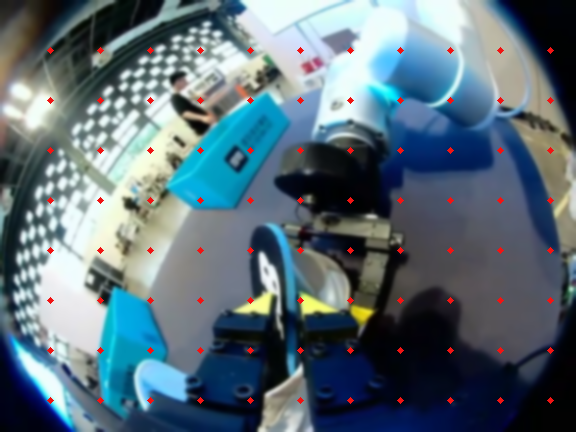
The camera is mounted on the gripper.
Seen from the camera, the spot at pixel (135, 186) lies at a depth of 493.8 centimeters.
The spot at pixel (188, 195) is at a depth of 52.9 centimeters.
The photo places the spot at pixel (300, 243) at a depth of 21.0 centimeters.
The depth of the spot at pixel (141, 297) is 277.7 centimeters.
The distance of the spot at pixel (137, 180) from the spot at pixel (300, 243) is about 716.3 centimeters.
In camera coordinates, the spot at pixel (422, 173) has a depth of 22.0 centimeters.
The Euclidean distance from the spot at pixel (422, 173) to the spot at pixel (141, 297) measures 433.2 centimeters.
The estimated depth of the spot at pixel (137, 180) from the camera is 500.1 centimeters.
